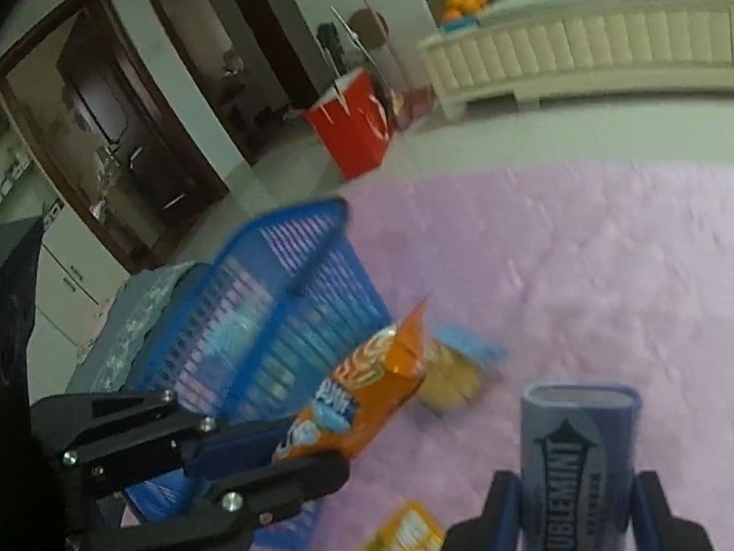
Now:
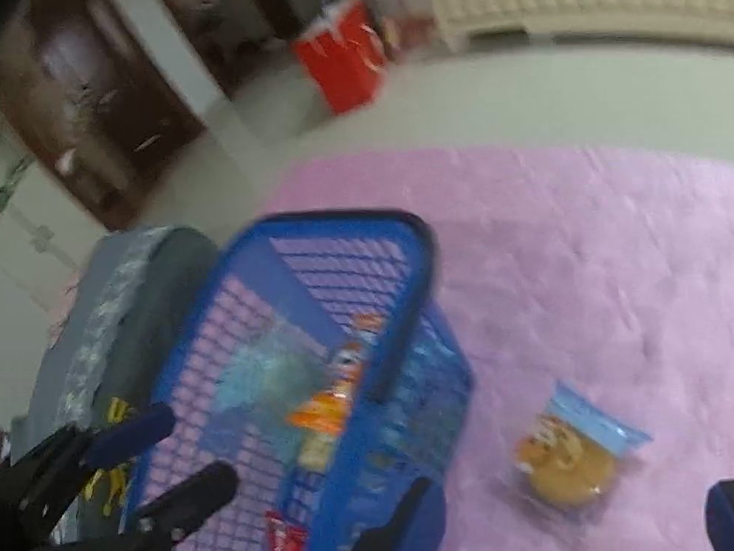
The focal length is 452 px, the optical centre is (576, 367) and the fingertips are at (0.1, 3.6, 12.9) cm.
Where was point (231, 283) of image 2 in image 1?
[229, 263]
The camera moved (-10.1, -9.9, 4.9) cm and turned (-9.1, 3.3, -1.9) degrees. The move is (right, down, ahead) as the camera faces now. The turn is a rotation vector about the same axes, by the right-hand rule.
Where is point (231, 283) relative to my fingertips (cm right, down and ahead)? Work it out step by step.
Same point in image 1: (229, 263)
Lens distortion: too large to triangulate
Estimated depth ~ 22.7 cm
Right of the camera ~ -22.4 cm
Down from the camera ~ -5.5 cm
Offset = (right, down, depth) - fingertips = (-22.4, -5.5, 22.7) - (0.1, 3.6, 12.9) = (-22.5, -9.1, 9.8) cm
If I closed now, would that point be between the fingertips? no
